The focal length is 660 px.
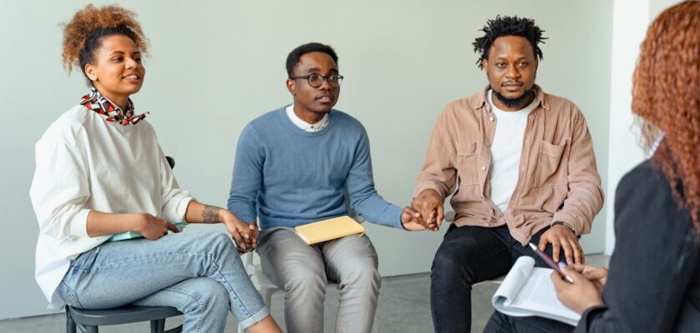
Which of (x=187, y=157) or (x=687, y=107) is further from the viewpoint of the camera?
(x=187, y=157)

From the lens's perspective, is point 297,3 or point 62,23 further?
point 297,3

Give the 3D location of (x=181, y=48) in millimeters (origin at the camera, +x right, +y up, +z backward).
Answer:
(-833, 582, -3270)

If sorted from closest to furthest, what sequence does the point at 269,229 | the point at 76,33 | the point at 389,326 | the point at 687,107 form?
the point at 687,107 < the point at 76,33 < the point at 269,229 < the point at 389,326

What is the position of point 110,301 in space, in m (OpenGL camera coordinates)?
(-0.70, -0.40, -1.94)

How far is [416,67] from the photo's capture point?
3.78 meters

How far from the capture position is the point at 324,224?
253 centimetres

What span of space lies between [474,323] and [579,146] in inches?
41.5

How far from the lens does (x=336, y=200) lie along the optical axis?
273 cm

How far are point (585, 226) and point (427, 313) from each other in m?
1.16

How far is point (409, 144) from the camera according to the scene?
382cm

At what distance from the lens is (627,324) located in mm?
1233

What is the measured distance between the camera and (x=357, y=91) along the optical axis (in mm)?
3662

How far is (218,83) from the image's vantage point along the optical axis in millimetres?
3371

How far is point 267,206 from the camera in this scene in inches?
106

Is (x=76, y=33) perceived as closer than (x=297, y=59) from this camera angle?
Yes

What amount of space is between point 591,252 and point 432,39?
183cm

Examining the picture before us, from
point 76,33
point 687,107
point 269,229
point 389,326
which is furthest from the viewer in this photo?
point 389,326

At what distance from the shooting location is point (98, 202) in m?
2.05

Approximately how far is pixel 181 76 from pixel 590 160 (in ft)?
6.41

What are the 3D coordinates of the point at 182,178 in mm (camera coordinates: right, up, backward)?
(-852, -62, -3379)

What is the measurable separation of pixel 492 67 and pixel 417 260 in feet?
5.20

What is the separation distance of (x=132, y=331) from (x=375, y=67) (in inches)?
72.7
